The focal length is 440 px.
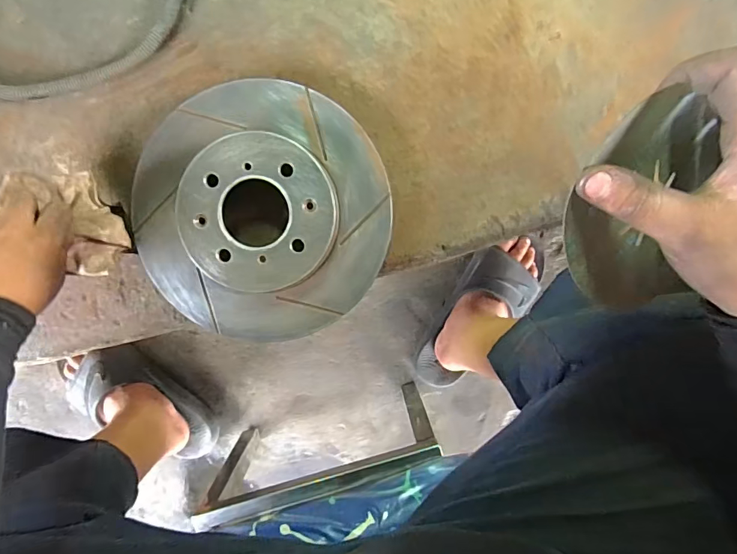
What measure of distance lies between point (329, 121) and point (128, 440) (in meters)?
0.488

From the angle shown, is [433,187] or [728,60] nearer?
[728,60]

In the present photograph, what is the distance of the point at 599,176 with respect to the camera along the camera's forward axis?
0.199 m

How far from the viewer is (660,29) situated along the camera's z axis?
44.1 centimetres

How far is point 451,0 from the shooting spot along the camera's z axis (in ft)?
1.427

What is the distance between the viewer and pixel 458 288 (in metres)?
0.691

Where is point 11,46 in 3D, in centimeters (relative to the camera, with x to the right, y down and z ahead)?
(-35.7, -23.0, 43.7)

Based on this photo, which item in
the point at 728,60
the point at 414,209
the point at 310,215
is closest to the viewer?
the point at 728,60

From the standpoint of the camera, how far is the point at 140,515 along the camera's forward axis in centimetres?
73.4

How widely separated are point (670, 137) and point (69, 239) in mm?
458

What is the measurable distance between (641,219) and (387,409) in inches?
22.73

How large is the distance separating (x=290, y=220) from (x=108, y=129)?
0.720ft

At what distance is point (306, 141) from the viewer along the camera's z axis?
16.99 inches

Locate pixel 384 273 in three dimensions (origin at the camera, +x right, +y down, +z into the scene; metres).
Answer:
(0.017, -0.004, 0.479)

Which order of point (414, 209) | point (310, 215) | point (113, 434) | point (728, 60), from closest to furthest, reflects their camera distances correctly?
1. point (728, 60)
2. point (310, 215)
3. point (414, 209)
4. point (113, 434)

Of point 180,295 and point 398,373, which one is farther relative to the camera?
point 398,373

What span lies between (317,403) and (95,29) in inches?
22.37

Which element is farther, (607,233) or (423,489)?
(423,489)

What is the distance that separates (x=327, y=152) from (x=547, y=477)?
348 mm

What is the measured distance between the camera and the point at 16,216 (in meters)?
0.357

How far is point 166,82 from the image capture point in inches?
17.50

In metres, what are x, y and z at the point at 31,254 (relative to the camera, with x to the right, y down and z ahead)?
(-0.269, -0.018, 0.349)

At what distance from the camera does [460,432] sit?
28.33 inches
